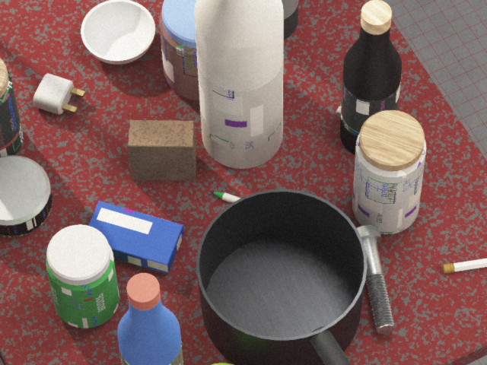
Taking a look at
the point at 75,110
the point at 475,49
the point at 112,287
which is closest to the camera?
the point at 112,287

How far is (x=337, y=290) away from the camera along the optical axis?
2110 mm

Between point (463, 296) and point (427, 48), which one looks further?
point (427, 48)

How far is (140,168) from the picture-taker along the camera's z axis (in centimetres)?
216.2

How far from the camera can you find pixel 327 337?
198.2 cm

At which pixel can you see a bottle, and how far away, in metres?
[369,73], 2.062 metres

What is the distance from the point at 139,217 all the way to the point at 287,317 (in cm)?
18.9

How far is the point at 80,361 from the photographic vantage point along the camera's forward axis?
2.08 m

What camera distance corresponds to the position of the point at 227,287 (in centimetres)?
211.3

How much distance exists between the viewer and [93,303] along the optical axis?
80.61 inches

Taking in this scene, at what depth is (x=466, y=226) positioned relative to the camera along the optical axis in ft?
7.05

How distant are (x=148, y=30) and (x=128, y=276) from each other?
301 mm

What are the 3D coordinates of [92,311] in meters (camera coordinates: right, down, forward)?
(-0.153, 0.130, 2.060)

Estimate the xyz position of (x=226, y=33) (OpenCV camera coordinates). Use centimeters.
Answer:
(-1.7, -14.5, 198.1)

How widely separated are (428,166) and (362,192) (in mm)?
128

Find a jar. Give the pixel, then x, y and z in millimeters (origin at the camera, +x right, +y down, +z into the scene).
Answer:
[389, 171], at (146, -11, 2035)

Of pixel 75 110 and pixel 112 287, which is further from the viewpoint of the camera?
pixel 75 110

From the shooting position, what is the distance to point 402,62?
7.396 feet

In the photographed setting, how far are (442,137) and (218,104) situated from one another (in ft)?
0.89
